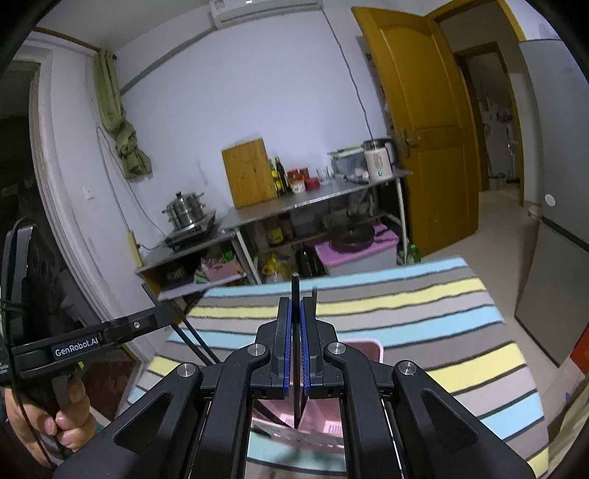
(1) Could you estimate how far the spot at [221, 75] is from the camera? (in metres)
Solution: It's 1.231 m away.
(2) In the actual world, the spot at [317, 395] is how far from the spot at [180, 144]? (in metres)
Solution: approx 1.765 m
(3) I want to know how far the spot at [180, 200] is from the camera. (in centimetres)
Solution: I'd estimate 125.2 cm.
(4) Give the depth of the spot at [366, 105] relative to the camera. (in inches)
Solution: The depth is 55.7 in.
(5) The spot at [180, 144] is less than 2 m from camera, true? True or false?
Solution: true
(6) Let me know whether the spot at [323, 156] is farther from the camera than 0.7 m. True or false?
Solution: true
